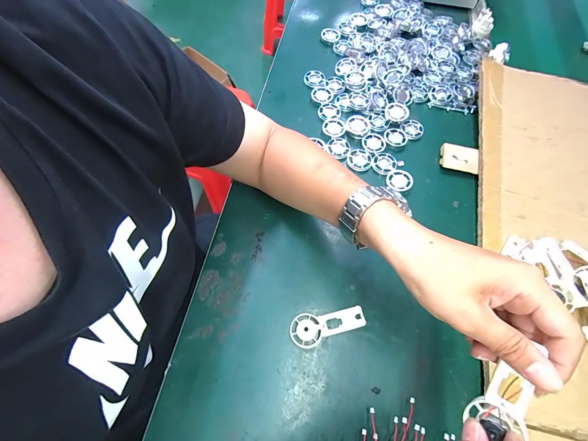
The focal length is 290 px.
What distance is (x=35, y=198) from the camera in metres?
0.18

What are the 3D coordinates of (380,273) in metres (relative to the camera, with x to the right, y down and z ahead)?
(0.119, 0.073, 0.402)

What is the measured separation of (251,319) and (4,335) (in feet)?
0.80

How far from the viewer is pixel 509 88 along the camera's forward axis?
524mm

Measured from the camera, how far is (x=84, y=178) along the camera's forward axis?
0.21m

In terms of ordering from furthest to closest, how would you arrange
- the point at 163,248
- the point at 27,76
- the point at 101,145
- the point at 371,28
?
the point at 371,28, the point at 163,248, the point at 101,145, the point at 27,76

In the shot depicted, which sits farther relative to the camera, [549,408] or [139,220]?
[549,408]

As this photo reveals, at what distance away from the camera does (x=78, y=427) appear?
0.718 feet

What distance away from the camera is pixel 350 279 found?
0.40 m

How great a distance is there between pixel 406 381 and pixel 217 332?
0.24 m

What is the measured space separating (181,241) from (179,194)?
5.4 centimetres

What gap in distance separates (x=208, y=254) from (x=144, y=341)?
0.15 metres

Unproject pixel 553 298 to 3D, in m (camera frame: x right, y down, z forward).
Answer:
(0.175, 0.052, 0.197)

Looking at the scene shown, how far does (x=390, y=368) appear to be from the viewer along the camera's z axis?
35.8 centimetres

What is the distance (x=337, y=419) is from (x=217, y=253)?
0.819 feet

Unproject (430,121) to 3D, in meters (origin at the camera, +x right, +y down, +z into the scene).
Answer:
(0.245, -0.177, 0.527)

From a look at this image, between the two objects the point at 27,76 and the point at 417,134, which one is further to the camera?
the point at 417,134

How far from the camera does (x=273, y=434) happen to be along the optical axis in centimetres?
32.5

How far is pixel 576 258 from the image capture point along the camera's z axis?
0.40 metres

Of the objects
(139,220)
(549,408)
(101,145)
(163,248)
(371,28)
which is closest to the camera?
(101,145)

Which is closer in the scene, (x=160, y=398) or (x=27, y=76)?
(x=27, y=76)

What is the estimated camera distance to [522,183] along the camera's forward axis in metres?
0.45

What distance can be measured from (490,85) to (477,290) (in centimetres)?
47.9
